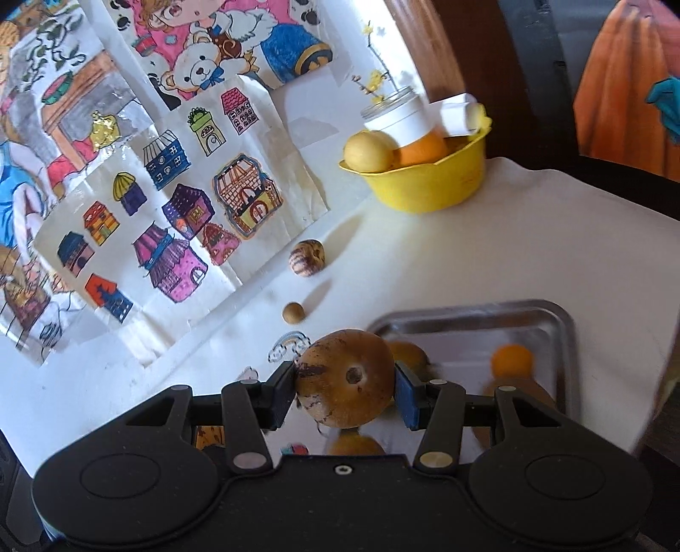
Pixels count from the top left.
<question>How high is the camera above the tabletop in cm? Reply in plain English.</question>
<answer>The camera is 25.3 cm above the tabletop.</answer>
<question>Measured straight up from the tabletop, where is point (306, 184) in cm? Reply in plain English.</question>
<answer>Relative to the tabletop, the height of point (306, 184) is 8.3 cm.</answer>
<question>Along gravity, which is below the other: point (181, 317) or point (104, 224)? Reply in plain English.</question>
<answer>The one that's lower is point (181, 317).</answer>
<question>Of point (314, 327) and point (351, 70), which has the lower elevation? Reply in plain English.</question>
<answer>The one that's lower is point (314, 327).</answer>
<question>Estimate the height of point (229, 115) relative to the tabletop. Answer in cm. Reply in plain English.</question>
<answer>Measured up from the tabletop, point (229, 115) is at 23.3 cm.</answer>
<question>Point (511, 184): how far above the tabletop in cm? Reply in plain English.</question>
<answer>Point (511, 184) is 0.0 cm above the tabletop.</answer>
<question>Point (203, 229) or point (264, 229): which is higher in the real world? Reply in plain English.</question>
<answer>The one that's higher is point (203, 229).</answer>
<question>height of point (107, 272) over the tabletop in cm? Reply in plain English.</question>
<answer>Point (107, 272) is 18.4 cm above the tabletop.</answer>
